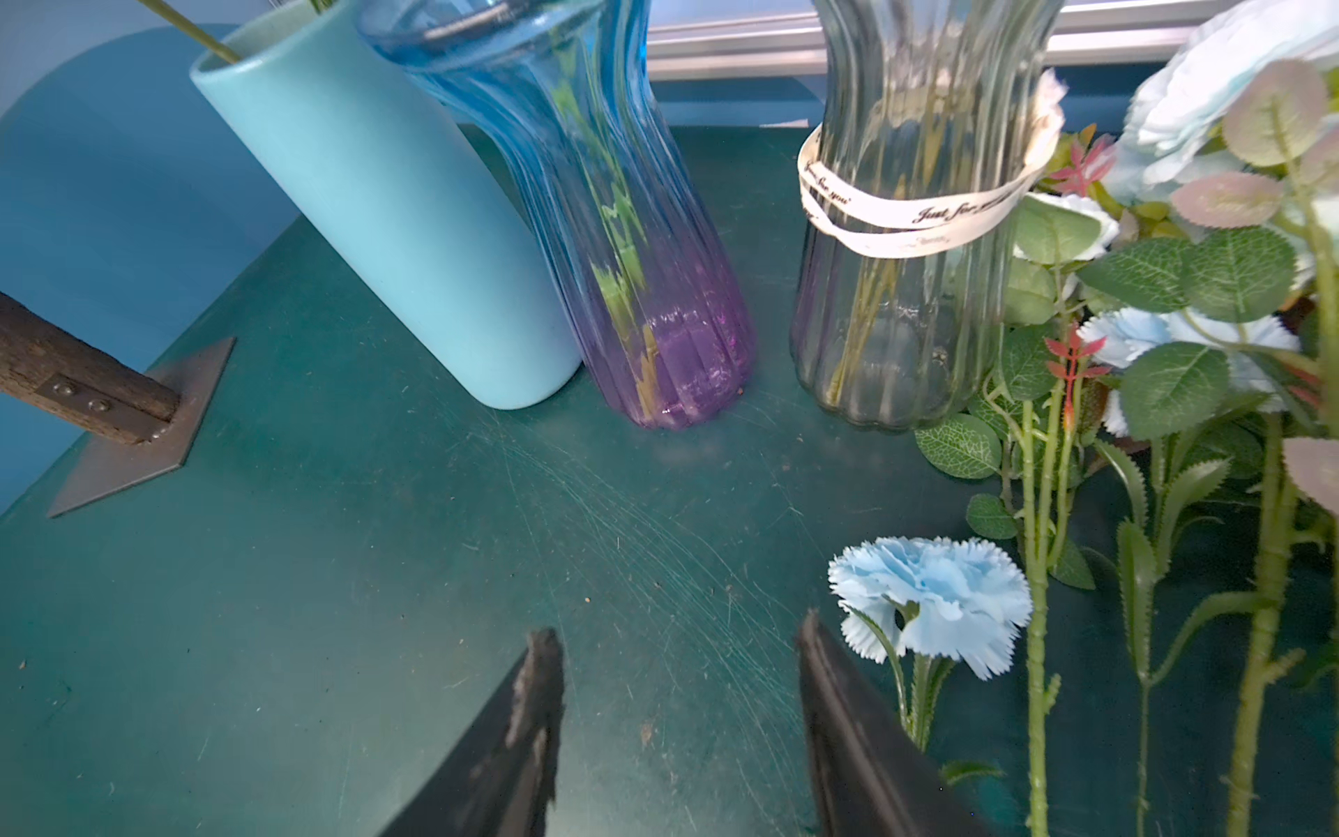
<question>Would the blue carnation go between two walls 0.09m apart?
[A] Yes
[B] No</question>
<answer>[A]</answer>
<question>What is the depth value of the blue carnation?
[A] 0.081m
[B] 0.177m</question>
<answer>[B]</answer>
